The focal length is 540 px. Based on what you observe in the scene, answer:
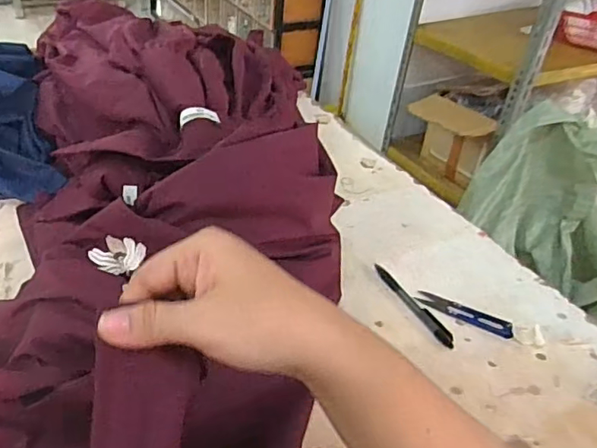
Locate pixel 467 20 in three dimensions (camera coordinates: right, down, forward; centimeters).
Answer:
(55.6, -68.2, 192.4)

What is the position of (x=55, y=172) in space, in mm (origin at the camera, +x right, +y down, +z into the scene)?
(-339, -72, 720)

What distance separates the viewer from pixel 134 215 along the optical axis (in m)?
0.507

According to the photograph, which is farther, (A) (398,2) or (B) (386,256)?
(A) (398,2)

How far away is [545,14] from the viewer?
4.931ft

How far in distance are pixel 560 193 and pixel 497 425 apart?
0.626 meters

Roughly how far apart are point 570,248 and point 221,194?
0.763 m

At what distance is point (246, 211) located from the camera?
1.745ft

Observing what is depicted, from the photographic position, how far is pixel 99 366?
9.80 inches

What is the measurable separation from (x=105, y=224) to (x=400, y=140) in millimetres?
1693

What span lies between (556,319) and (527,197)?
431mm

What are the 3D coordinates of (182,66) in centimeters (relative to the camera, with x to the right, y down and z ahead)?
(-14.9, -20.1, 68.1)

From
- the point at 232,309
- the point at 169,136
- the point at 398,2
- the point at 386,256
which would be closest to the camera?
the point at 232,309

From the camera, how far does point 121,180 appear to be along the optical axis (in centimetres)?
56.2

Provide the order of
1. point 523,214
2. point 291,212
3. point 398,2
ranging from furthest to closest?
point 398,2 > point 523,214 > point 291,212

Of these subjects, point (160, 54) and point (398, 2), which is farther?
point (398, 2)

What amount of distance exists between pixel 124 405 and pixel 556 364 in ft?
1.589

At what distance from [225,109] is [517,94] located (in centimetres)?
119.2

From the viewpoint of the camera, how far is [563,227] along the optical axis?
1.040 metres

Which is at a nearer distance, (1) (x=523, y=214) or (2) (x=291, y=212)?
(2) (x=291, y=212)

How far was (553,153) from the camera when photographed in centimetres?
103.9

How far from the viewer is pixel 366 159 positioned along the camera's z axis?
90.5 cm

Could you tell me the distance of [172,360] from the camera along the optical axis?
0.854ft
